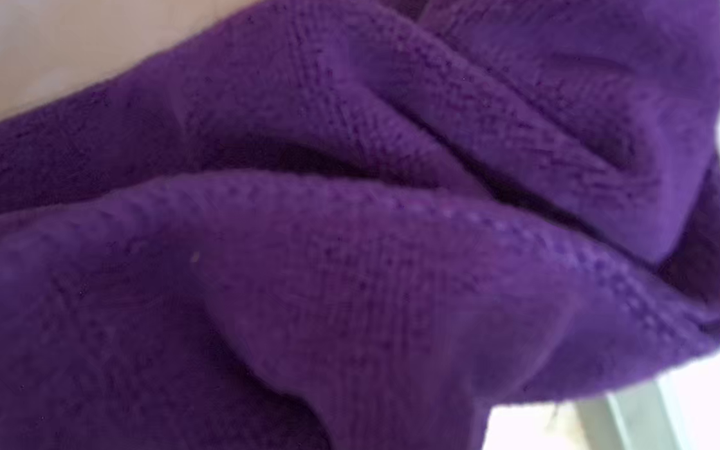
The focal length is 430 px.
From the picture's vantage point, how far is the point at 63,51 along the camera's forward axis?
10.8 cm

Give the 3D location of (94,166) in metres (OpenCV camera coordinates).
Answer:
(-0.061, -0.013, 0.104)

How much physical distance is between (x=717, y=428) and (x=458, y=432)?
123mm

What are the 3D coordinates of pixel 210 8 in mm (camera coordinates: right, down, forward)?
(-39, -53, 109)

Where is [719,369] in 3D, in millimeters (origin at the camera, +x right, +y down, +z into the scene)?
(113, 42, 135)

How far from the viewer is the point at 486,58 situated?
0.07 m

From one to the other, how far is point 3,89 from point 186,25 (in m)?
0.04

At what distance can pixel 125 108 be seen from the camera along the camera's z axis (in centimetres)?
10.1

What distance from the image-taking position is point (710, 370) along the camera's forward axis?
134 mm

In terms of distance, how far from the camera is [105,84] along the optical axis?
0.10m

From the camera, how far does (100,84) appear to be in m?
0.10

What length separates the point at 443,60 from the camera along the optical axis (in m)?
0.07

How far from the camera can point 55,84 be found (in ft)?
0.36

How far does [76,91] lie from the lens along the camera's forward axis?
10.4cm
